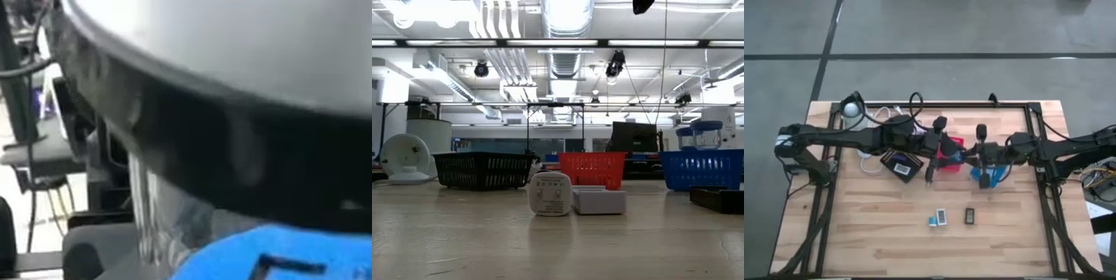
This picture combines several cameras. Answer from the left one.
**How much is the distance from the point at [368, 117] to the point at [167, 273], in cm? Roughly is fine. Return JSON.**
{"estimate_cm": 4}

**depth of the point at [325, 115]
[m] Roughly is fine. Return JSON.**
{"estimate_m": 0.04}

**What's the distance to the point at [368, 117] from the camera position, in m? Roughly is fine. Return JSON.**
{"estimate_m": 0.04}

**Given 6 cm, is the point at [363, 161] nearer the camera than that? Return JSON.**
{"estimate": true}

